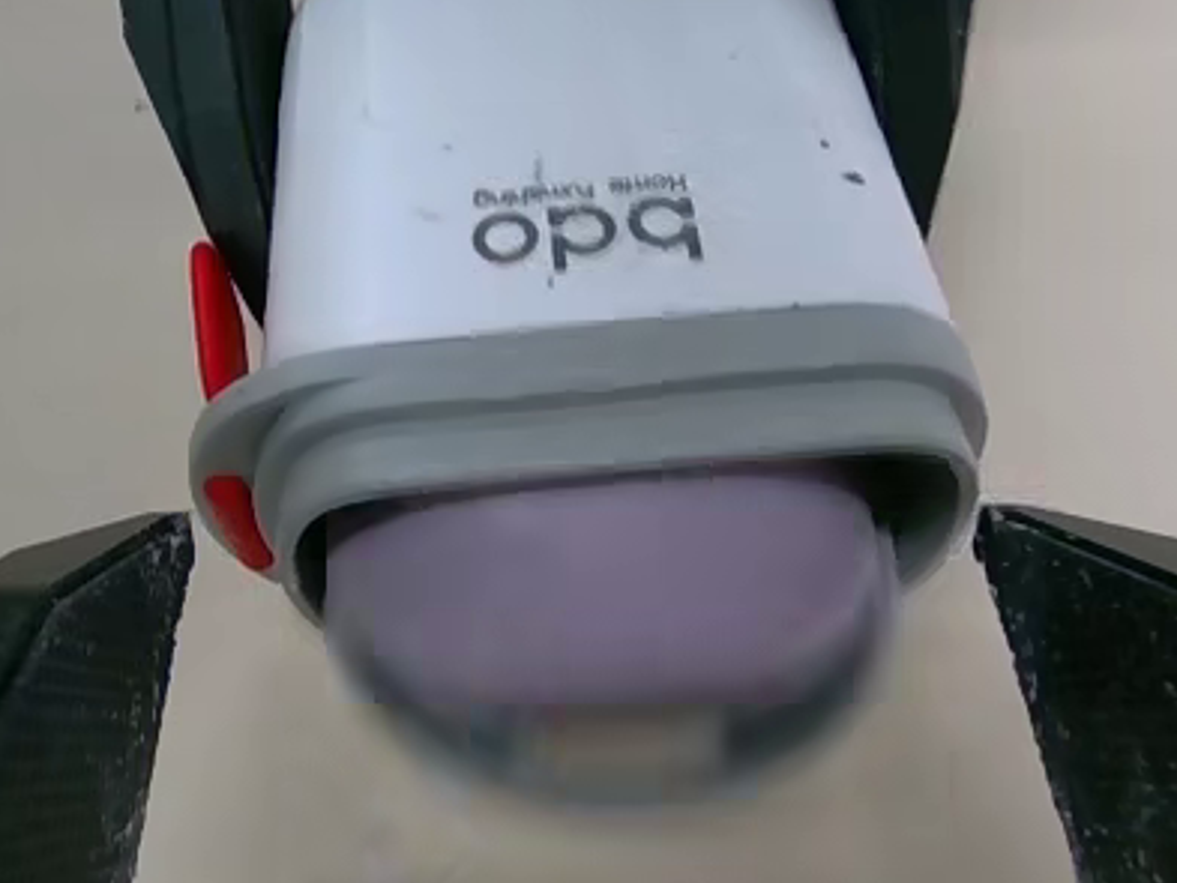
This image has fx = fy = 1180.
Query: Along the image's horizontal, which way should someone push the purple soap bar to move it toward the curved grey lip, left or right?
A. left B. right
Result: A.
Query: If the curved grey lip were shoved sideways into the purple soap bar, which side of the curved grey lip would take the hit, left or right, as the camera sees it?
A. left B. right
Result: B.
